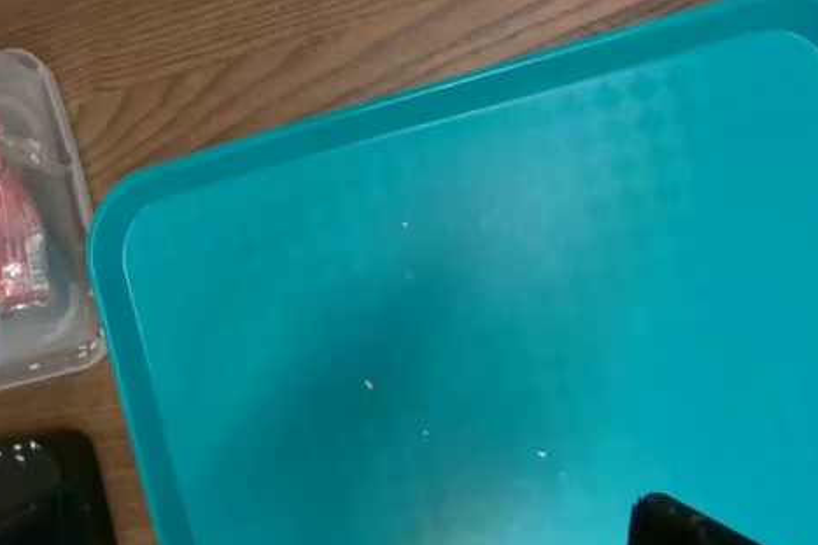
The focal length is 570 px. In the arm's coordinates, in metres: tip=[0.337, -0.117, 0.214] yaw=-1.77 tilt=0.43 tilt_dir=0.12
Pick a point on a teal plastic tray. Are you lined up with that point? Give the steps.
Teal plastic tray: pixel (521, 297)
Going straight down, the gripper lands at: (415, 360)
Offset right in the picture: about 0.055 m
Offset up in the picture: about 0.036 m
Picture right, in the arm's axes = (cos(yaw), sin(yaw)) = (cos(-1.77), sin(-1.77)) = (-0.198, -0.980)
Picture up, in the arm's axes = (-sin(yaw), cos(yaw)) = (0.980, -0.198)
Move = offset right * picture right + offset up * picture up = 0.055 * (-0.198, -0.980) + 0.036 * (0.980, -0.198) = (0.024, -0.061) m
Goal = tip + move = (0.337, -0.117) + (0.024, -0.061) = (0.361, -0.178) m
Distance to move = sqrt(0.024^2 + (-0.061)^2) = 0.066 m
Lined up (within 0.02 m)? 0.066 >= 0.02, so no
